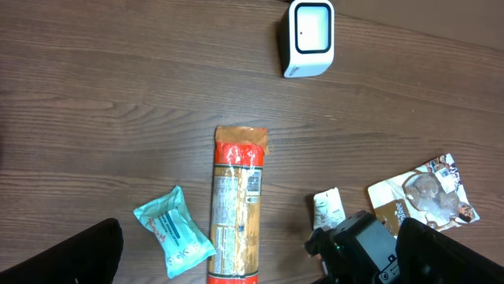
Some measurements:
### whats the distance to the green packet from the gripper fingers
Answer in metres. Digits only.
0.35

